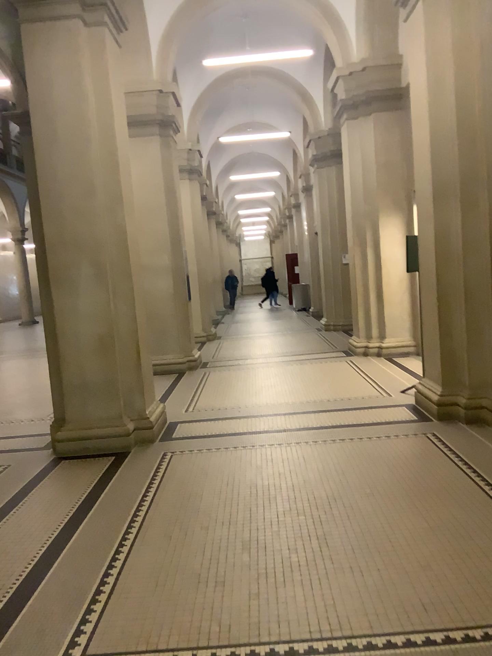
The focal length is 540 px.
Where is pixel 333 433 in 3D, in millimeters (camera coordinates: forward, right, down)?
(4957, 807, 1027)

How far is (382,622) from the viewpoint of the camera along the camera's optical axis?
7.66ft

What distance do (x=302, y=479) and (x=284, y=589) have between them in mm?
1378

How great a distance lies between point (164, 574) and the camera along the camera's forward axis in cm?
284

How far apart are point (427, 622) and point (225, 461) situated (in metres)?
2.38

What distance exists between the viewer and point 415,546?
9.62ft

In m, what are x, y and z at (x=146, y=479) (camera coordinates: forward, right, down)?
(4.23, -0.77, 1.24)

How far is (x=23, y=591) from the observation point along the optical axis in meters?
2.77

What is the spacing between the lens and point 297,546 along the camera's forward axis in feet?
9.91

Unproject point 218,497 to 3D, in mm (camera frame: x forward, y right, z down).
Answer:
(3785, -189, 1231)

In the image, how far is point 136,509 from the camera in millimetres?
3676

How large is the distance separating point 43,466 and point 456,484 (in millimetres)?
3315

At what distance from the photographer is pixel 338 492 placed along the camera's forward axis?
12.1 ft

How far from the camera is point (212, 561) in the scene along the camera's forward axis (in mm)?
2928

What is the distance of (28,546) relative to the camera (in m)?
3.28
